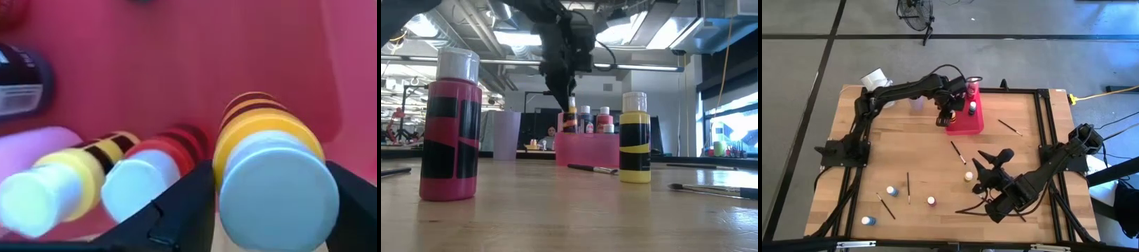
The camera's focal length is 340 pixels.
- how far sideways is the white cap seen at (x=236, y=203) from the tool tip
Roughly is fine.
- For the fingers to line up with the white cap seen at (x=236, y=203), the hand should shift 1 centimeter left.
